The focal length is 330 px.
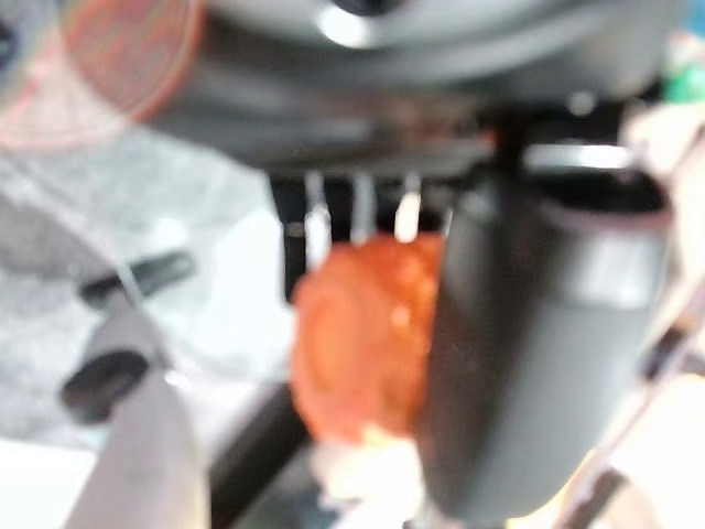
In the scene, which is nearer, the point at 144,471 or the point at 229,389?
the point at 144,471

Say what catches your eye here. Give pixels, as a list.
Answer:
- pineapple (359, 336)

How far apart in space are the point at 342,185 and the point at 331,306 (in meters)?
0.046

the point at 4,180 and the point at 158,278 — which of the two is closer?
the point at 4,180

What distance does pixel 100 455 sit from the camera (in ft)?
0.841

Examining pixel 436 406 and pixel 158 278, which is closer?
pixel 436 406

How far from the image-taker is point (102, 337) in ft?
1.269

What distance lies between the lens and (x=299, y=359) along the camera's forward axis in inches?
4.50

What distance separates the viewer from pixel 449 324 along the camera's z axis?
65 mm

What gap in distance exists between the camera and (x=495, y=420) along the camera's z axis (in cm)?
6.1

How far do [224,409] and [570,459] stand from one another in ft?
2.909

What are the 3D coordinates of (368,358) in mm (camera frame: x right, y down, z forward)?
(0, 24, 97)

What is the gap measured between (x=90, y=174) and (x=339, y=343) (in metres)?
0.548

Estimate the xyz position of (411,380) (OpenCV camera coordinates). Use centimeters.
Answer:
(1.1, 2.8, 8.9)

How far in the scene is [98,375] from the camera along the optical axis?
12.01 inches

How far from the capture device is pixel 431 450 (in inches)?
3.01

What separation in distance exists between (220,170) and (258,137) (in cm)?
57.2

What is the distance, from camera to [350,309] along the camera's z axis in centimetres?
10.1
